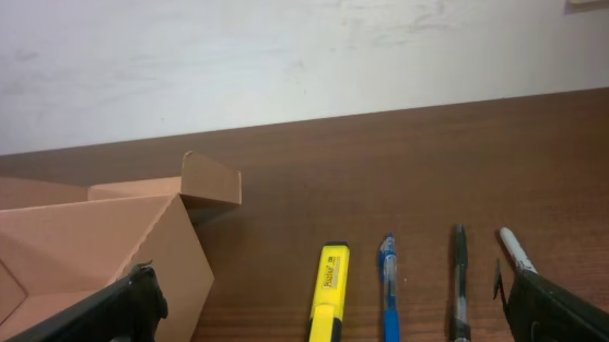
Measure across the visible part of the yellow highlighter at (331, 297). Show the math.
Physical size ≈ 2.4 cm
Endpoints: (313, 296), (344, 299)
Size in the image = √((344 − 313)² + (299 − 296)²) = 31 px
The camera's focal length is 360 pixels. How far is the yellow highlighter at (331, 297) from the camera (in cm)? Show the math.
Depth = focal length × physical size ÷ size in the image = 360 × 2.4 ÷ 31 = 27.9 cm
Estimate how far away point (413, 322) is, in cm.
26.7
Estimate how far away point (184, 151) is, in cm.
58.4
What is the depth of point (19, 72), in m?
0.60
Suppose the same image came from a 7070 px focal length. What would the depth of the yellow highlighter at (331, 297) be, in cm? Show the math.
Depth = focal length × physical size ÷ size in the image = 7070 × 2.4 ÷ 31 = 547.4 cm
